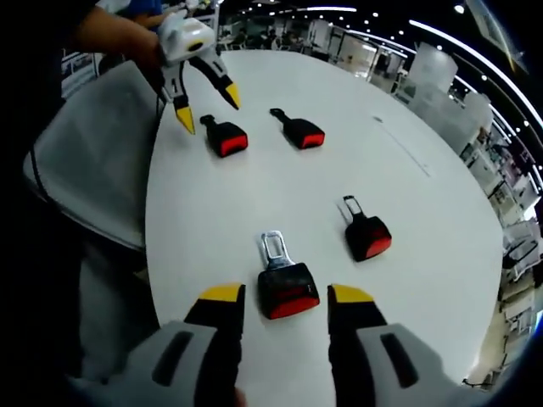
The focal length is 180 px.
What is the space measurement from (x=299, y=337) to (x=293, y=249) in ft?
0.31

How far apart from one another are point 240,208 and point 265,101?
1.072 ft

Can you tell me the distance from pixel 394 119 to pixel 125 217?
78.2 centimetres

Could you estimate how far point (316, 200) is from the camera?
229 millimetres

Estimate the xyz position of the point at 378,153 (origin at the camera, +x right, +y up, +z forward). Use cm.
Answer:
(21.7, 11.8, 32.5)

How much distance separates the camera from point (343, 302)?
0.263 feet

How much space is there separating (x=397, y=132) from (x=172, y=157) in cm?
58.4

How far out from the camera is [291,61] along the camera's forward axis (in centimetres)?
87.1

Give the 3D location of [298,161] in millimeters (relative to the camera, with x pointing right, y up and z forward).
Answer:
(33, 72, 269)

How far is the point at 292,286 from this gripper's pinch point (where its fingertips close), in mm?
20

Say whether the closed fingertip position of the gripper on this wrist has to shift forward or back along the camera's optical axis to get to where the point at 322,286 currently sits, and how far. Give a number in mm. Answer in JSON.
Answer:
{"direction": "forward", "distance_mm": 43}

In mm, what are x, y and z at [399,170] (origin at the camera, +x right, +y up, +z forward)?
(253, 78, 303)

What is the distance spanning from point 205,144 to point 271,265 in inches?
8.78

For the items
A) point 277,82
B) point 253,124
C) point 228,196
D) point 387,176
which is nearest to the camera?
point 228,196

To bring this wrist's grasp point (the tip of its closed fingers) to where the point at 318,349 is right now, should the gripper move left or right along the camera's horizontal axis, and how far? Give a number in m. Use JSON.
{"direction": "right", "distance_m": 0.036}

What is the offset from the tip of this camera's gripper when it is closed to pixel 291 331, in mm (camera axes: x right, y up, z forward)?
(10, -53, 14)

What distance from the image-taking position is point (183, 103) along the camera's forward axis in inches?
8.18

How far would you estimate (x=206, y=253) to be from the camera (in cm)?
17.3

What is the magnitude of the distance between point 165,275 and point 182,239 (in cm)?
4.5

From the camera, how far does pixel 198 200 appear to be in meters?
0.21

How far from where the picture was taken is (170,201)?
7.94 inches

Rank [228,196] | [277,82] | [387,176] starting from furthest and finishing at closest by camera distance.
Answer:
[277,82] → [387,176] → [228,196]

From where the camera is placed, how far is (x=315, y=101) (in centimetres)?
43.6

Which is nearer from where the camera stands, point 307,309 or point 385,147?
point 307,309

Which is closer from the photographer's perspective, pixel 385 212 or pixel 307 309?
pixel 307 309

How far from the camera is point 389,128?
1.395ft

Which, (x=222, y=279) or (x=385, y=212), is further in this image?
(x=385, y=212)
